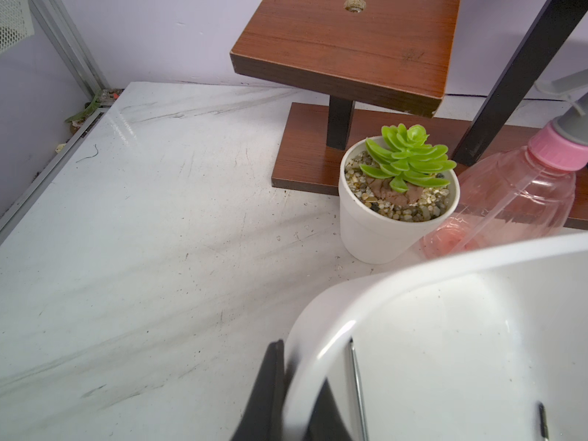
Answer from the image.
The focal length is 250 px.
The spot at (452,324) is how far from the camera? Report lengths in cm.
14.8 centimeters.
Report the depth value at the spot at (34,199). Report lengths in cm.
30.7 centimeters.
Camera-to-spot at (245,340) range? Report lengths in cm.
21.4 centimeters.
